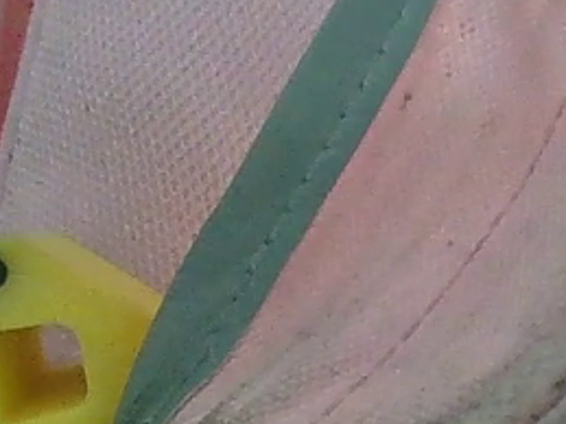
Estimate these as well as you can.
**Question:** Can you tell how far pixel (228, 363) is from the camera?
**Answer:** ~9 centimetres

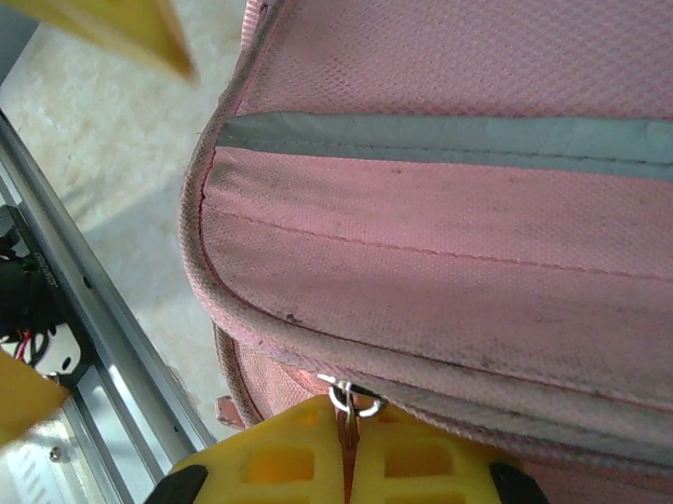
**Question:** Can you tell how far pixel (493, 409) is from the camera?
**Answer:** ~6 centimetres

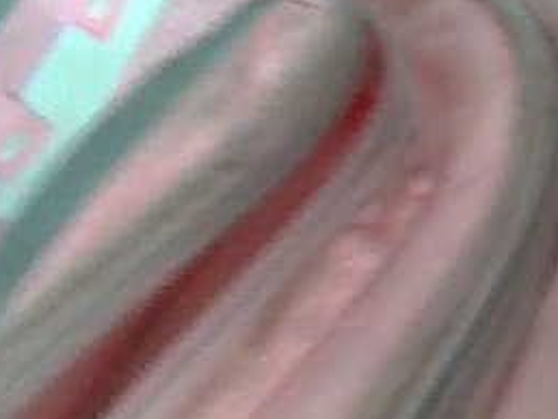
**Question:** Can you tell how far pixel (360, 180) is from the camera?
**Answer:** ~16 centimetres

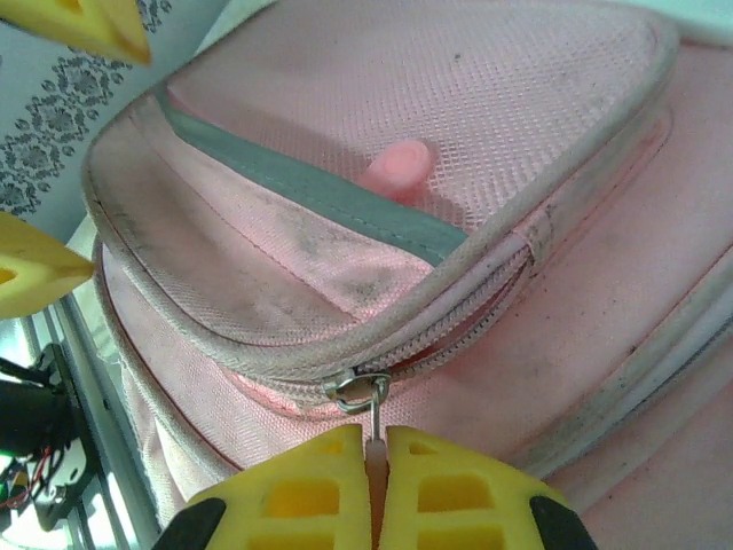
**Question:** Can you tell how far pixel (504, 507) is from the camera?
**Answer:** ~6 centimetres

